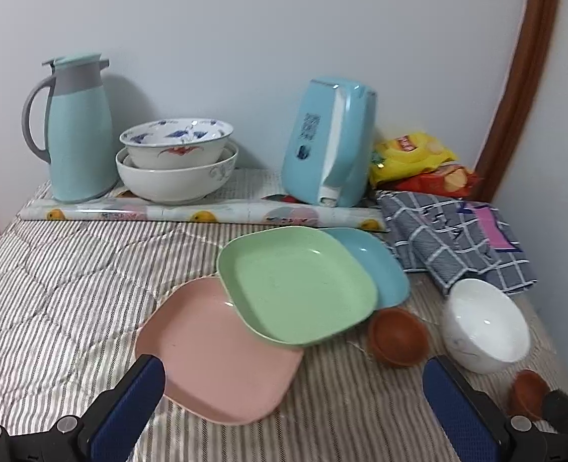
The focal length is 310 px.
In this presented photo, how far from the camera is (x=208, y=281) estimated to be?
312mm

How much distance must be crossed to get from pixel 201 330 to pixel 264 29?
1.587ft

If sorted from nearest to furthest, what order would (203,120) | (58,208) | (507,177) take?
1. (58,208)
2. (203,120)
3. (507,177)

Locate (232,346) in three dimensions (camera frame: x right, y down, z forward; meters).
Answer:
(-0.050, 0.109, 0.277)

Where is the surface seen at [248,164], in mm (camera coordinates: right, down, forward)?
(-71, -132, 602)

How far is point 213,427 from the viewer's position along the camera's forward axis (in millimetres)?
216

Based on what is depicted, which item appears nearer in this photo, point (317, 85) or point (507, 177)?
point (317, 85)

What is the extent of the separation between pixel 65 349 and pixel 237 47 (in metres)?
0.514

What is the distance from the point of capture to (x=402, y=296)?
336 mm

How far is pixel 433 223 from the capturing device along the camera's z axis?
0.437 meters

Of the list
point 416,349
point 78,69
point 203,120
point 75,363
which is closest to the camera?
point 75,363

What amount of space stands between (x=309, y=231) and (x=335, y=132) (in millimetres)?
160

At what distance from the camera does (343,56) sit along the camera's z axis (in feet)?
1.635

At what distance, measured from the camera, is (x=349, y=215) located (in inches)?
17.90

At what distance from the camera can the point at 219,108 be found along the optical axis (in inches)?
20.86

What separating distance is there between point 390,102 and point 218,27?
0.353 m

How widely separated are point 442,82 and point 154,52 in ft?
1.833

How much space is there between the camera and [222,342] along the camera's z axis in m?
0.279

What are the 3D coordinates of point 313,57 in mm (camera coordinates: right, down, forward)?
(49, -316, 496)

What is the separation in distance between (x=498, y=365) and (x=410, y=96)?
0.519 metres

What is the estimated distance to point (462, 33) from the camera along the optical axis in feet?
1.534

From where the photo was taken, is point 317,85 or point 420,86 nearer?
point 317,85

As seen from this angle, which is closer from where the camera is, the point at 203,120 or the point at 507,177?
the point at 203,120
